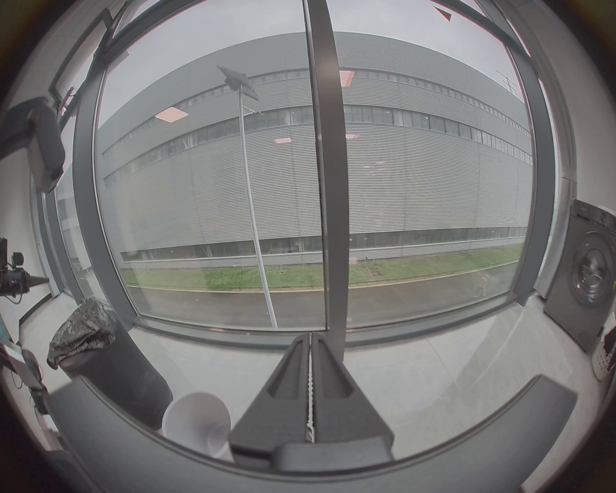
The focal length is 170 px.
The distance from the surface at (x=312, y=167) to the surface at (x=446, y=310) is 105.8 centimeters.
From the viewpoint of this photo, the surface at (x=332, y=222) is 46.8 centimeters away.
Given the surface at (x=312, y=167) and the surface at (x=228, y=324), the farther one from the lens is the surface at (x=228, y=324).
The surface at (x=446, y=310) is at a depth of 77.0 centimeters.
The surface at (x=341, y=298) has a depth from the camera of 53.4 centimeters.
